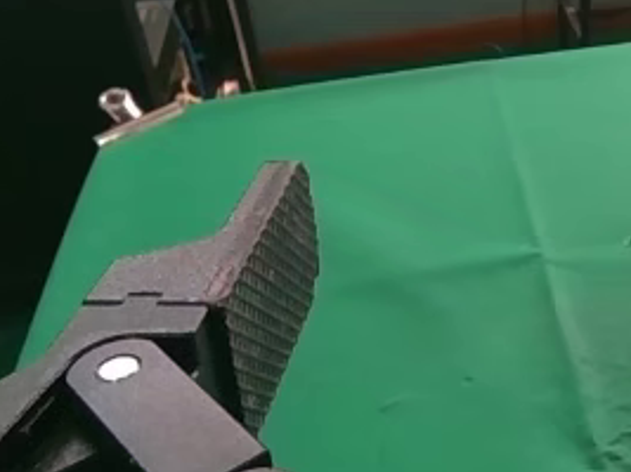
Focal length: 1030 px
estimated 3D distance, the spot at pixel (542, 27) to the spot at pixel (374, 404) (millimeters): 2049
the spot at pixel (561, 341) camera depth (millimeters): 595
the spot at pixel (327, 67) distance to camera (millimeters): 2567
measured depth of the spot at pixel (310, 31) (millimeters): 2519
